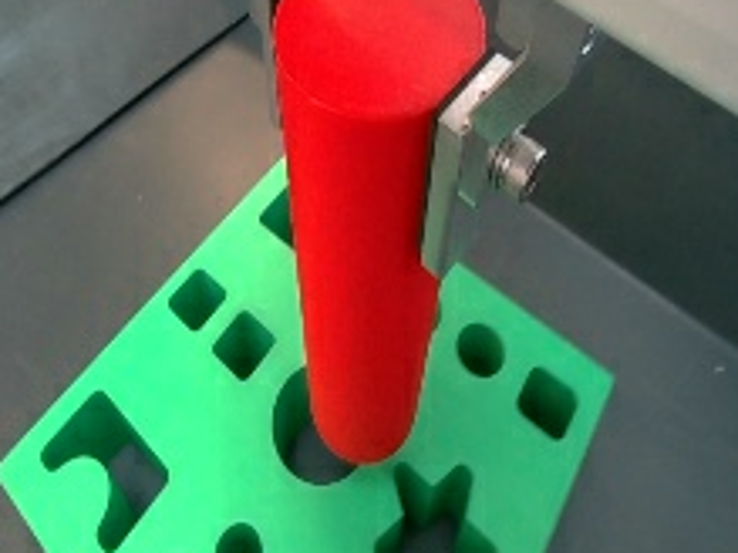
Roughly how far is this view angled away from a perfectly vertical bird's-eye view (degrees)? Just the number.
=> 38
